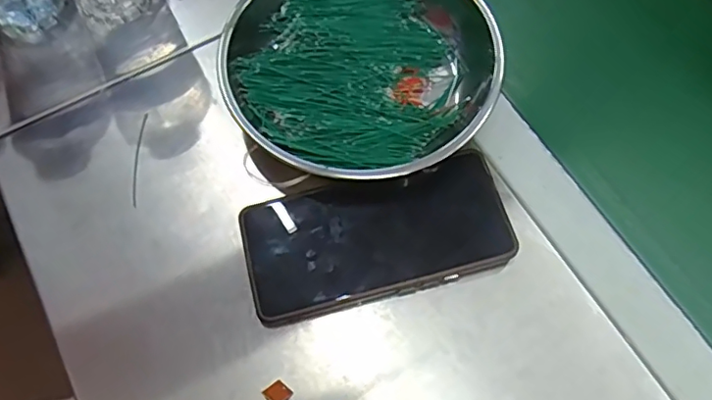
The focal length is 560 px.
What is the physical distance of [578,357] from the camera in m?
0.329

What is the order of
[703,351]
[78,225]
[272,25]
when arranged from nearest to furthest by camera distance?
[703,351] < [78,225] < [272,25]

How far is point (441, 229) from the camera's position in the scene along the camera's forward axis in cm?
35.3

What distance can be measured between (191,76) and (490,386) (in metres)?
0.370

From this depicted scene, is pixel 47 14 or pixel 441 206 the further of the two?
pixel 47 14

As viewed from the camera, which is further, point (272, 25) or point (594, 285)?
point (272, 25)

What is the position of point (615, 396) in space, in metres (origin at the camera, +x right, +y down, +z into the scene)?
(0.148, 0.112, 0.320)

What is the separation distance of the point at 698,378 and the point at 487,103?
8.08 inches

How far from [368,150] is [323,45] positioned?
0.085 meters

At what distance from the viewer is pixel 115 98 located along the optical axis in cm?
52.4

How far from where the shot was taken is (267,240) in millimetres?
348

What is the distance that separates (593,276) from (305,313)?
182 mm

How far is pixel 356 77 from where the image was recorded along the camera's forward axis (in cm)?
39.0

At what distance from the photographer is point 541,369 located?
1.075ft

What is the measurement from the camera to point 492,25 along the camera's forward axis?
1.252ft

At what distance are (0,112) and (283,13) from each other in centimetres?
25.7

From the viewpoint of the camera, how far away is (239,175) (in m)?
0.381

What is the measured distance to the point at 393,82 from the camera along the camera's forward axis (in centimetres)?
39.6

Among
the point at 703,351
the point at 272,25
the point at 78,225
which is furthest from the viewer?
the point at 272,25

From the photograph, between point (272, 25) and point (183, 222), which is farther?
point (272, 25)

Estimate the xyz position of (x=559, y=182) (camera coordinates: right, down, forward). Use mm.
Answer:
(137, -12, 379)

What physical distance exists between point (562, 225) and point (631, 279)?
0.052 meters

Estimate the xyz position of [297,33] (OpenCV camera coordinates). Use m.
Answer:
(-0.042, -0.120, 0.404)
